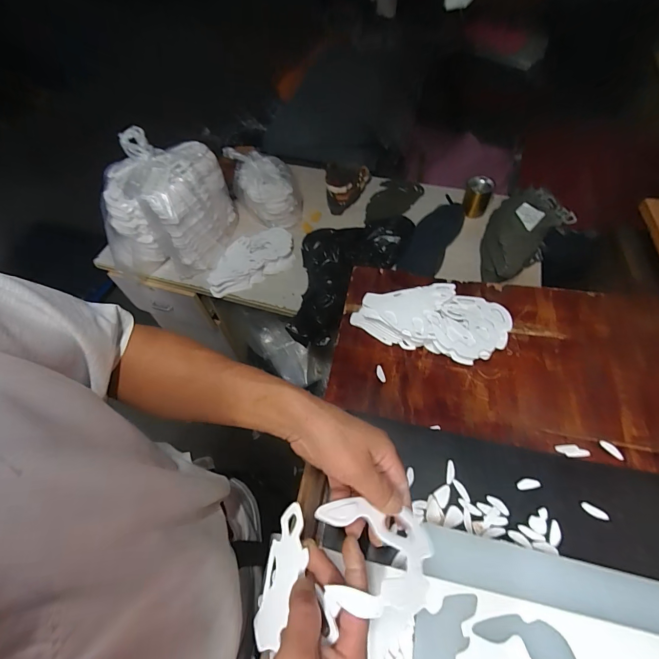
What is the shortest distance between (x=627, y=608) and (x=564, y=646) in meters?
0.084

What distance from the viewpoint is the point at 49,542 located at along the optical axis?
20.9 centimetres

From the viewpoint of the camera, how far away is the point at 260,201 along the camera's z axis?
3.106ft

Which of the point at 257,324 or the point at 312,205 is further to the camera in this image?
the point at 257,324

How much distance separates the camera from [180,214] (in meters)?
0.810

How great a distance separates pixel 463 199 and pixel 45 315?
1.033 meters

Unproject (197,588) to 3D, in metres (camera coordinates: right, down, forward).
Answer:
(-0.114, 0.221, 0.326)

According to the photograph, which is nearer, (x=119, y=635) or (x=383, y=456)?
(x=119, y=635)

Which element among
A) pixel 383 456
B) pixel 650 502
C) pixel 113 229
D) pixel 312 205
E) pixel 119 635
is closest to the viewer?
pixel 119 635

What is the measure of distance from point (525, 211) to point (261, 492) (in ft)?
2.591

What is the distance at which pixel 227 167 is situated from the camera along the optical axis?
1.080m

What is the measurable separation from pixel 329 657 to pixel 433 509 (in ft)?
0.847

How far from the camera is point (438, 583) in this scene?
1.503 feet

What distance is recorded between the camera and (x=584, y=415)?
1.871 ft

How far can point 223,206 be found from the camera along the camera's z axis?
0.967 meters

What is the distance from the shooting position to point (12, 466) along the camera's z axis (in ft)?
0.669

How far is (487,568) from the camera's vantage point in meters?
0.460

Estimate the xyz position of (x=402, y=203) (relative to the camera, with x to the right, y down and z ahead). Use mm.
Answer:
(220, -390, 1052)

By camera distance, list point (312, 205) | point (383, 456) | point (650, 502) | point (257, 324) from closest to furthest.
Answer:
point (383, 456) → point (650, 502) → point (312, 205) → point (257, 324)

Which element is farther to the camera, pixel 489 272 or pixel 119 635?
pixel 489 272

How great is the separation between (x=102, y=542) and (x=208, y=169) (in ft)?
2.767

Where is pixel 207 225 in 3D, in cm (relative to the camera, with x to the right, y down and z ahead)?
(-32.1, -27.9, 90.6)

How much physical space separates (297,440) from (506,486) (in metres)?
0.349
